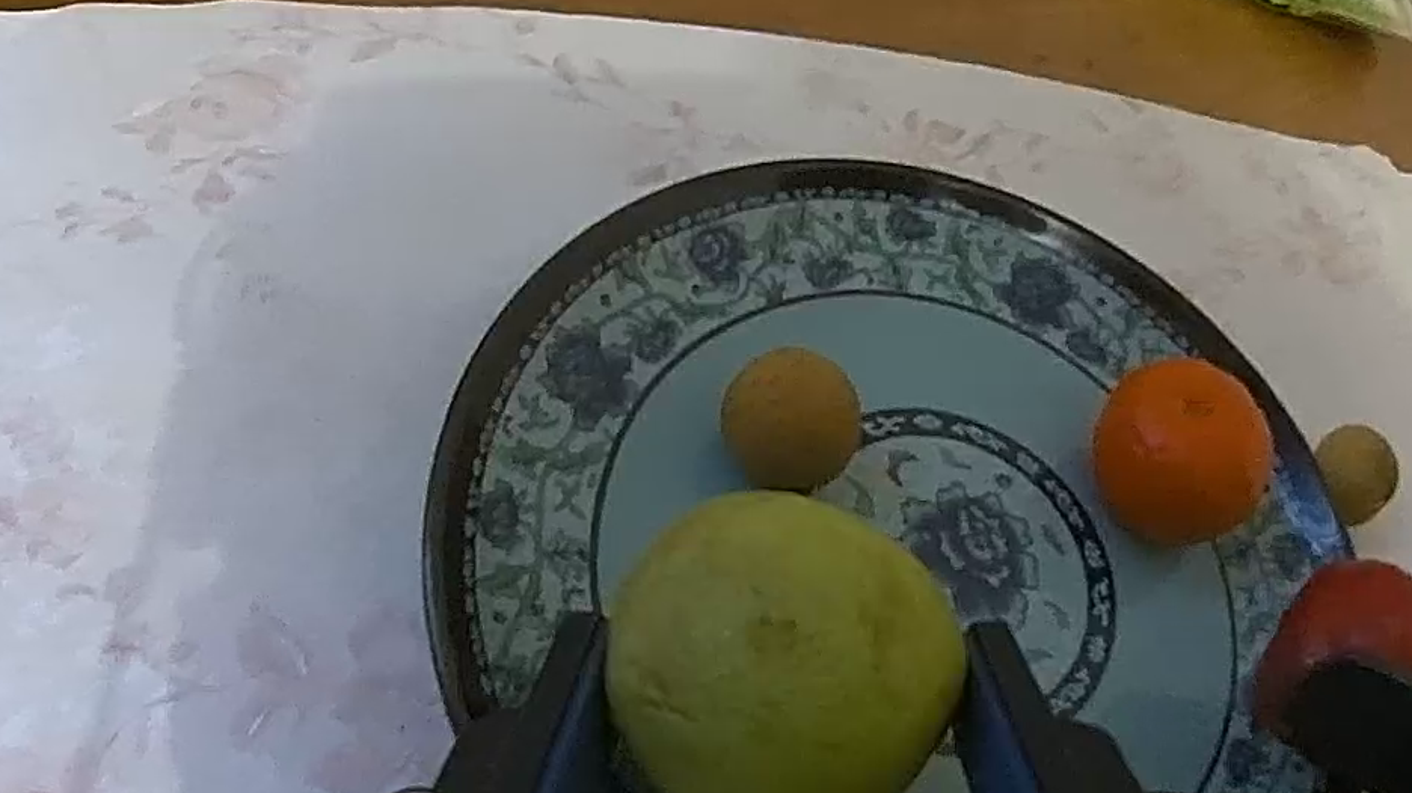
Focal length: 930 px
Input: Which would be the incorrect pick if the instruction was 'take the one on the right in this view', the orange at (1181, 436) or the large yellow-green round fruit at (788, 661)?
Output: the large yellow-green round fruit
Input: Were the two exactly the same model, which would appear tinier in this gripper's view, the large yellow-green round fruit at (788, 661) or the orange at (1181, 436)?
Output: the orange
Input: As the camera sees it, on which side, right or left, is the large yellow-green round fruit at (788, 661) free to be touched without a sideways swipe also catching the orange at (1181, 436)?
Output: left
Input: In pixel coordinates with the origin at the top-left and y increasing downward, which has the smaller y value: the small brown fruit at (788, 415) or the large yellow-green round fruit at (788, 661)?
Output: the small brown fruit
Input: If something moved straight from the lens to each object at the same pace, which trip, to the large yellow-green round fruit at (788, 661) or the small brown fruit at (788, 415), would be slower?
Output: the small brown fruit
Input: Reading the image line by line, starting at the top like a page of text, which of the small brown fruit at (788, 415) or the large yellow-green round fruit at (788, 661) comes earlier?
Output: the small brown fruit
